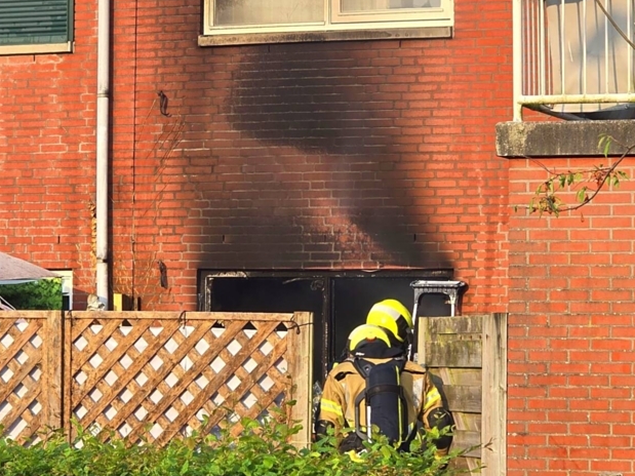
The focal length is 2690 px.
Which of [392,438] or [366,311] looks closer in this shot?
[392,438]

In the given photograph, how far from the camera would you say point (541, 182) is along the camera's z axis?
14.7 m

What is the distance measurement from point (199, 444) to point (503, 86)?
1062cm

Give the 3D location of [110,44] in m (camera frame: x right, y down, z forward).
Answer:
(-1.86, -1.74, 24.15)

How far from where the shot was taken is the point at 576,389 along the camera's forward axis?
47.8 feet

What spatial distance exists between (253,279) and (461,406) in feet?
25.0

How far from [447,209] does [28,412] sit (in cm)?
772

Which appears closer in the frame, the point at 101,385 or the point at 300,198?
the point at 101,385

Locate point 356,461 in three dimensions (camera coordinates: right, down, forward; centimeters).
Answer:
(16, 91, 1096)

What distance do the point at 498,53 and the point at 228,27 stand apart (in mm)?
2780

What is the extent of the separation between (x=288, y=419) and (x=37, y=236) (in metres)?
10.7

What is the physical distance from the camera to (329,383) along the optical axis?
49.9 feet

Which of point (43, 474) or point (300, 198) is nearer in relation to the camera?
point (43, 474)

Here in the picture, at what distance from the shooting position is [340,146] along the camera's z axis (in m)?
23.0

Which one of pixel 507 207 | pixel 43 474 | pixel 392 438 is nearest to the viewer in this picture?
pixel 43 474

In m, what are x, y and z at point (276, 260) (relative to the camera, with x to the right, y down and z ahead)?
(-0.36, 0.19, 23.31)

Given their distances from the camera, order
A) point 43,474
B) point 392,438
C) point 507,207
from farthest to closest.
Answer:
point 507,207 > point 392,438 > point 43,474

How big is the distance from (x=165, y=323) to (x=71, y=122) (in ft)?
31.5

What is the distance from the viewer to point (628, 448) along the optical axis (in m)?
14.4

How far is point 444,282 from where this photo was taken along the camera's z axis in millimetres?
22347

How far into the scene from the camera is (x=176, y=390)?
14.8 metres

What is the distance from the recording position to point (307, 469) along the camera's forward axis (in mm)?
10772

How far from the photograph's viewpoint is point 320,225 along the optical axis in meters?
23.1
